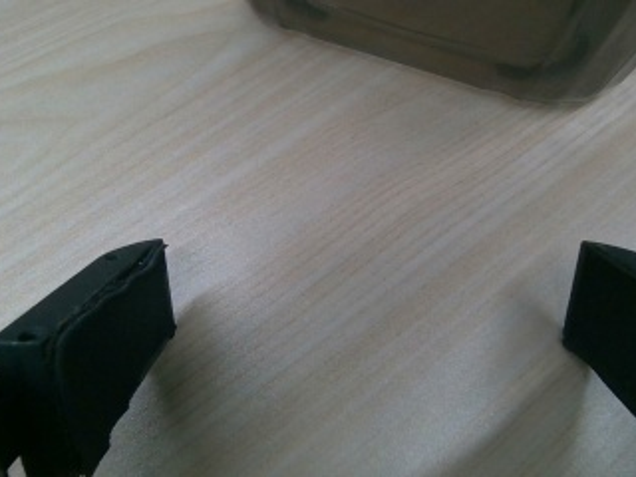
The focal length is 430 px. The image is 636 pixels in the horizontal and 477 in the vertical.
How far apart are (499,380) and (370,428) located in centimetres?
3.1

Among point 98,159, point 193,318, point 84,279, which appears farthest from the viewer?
point 98,159

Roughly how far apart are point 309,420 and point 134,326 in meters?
0.04

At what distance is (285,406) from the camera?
0.09m

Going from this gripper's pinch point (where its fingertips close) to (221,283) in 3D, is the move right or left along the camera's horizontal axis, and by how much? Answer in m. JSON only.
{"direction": "left", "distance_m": 0.036}

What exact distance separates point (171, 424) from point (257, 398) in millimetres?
19

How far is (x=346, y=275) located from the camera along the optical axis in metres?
0.11

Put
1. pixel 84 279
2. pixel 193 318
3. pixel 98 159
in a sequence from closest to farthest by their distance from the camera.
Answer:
pixel 84 279, pixel 193 318, pixel 98 159

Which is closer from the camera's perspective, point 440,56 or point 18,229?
point 18,229

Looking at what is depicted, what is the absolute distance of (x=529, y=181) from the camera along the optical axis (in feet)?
0.38

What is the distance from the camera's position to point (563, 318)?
0.10m

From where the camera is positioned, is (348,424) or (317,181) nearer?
(348,424)

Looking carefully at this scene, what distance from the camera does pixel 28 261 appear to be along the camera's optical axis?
111 millimetres

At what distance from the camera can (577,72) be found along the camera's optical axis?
127 mm

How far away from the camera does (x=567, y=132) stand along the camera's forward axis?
0.12 metres

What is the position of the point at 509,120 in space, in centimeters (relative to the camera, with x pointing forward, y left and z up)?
(12.6, -5.7, 3.5)

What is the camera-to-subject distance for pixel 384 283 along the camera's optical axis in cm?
10.5

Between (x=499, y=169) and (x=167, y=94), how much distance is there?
101 mm

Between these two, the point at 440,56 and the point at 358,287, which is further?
the point at 440,56

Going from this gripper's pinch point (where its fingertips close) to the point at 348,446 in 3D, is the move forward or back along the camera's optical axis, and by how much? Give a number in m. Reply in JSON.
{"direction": "back", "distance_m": 0.023}

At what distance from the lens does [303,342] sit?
100mm

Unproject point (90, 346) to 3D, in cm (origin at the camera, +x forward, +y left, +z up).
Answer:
(6.5, 3.4, -1.6)

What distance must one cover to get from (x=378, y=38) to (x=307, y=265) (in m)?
0.08

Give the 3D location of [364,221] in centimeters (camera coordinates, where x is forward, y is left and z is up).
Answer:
(11.3, -1.2, 0.4)

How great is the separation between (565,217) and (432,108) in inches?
1.93

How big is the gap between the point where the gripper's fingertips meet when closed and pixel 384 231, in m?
0.01

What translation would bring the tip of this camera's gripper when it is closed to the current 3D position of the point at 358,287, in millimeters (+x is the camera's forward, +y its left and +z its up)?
(-8, 3, -4)
